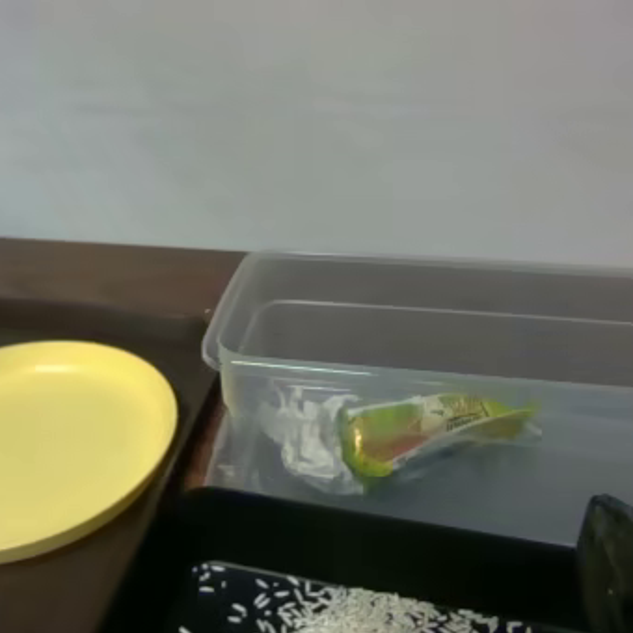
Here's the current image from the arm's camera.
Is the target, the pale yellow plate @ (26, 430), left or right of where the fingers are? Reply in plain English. Relative to the end effector, the pale yellow plate falls on the left.
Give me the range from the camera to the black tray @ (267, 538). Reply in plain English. Relative to the camera, the black tray @ (267, 538) sits at a depth of 11.0 inches.
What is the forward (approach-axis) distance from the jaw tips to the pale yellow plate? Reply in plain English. The remaining forward travel before the fingers are even with the pale yellow plate is 9.4 inches.
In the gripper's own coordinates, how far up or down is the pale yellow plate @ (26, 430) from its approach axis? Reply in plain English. The TCP, moving up or down in gripper coordinates to center on the pale yellow plate @ (26, 430), needs to go 5.4 inches down.
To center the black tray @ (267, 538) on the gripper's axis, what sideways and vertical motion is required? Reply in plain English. To line the gripper up with the black tray @ (267, 538) in its own frame, it should move 0.1 inches left and 5.2 inches down.
